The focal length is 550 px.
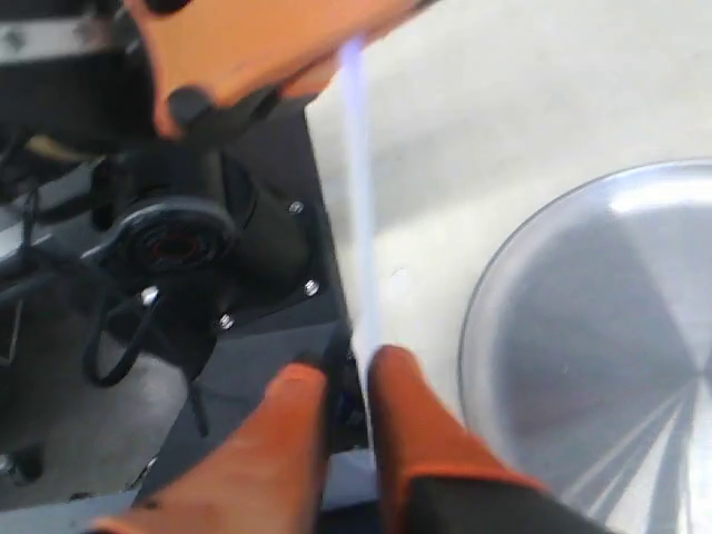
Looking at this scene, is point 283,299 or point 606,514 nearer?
point 606,514

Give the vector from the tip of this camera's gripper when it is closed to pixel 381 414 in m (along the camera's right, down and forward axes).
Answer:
(0.006, 0.000, -0.016)

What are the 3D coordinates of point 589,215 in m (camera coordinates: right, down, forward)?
(0.155, -0.019, 0.364)

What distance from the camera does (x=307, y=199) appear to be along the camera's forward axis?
17.78 inches

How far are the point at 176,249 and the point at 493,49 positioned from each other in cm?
32.6

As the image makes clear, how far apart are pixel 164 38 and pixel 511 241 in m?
0.273

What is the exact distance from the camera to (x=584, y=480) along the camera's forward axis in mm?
305

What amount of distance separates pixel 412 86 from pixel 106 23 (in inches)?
13.88

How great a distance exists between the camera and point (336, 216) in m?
0.459

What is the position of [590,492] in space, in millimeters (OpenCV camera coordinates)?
(128, 135, 301)

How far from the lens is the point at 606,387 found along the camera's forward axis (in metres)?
0.322

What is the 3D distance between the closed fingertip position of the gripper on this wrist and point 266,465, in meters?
0.049

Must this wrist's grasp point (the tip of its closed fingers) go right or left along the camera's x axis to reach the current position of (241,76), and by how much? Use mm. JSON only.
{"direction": "left", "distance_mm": 30}

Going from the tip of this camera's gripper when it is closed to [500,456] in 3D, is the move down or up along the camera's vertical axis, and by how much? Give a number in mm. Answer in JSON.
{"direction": "down", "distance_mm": 92}

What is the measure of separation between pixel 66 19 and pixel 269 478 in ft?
0.519

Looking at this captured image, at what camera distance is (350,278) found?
425mm

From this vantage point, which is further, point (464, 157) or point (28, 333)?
point (28, 333)

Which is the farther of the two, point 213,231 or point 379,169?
point 379,169

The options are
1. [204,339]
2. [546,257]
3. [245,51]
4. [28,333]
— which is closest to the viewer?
[245,51]

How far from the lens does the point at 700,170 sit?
344mm

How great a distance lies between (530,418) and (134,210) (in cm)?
25.2

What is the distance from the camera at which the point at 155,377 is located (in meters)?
1.508

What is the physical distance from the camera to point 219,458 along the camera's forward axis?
7.4cm

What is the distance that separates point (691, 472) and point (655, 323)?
0.269 feet

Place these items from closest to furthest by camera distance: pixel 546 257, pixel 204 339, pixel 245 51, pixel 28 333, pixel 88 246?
1. pixel 245 51
2. pixel 88 246
3. pixel 546 257
4. pixel 204 339
5. pixel 28 333

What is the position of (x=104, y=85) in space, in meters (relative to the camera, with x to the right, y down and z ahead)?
(-0.080, -0.051, 0.177)

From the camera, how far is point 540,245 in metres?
0.367
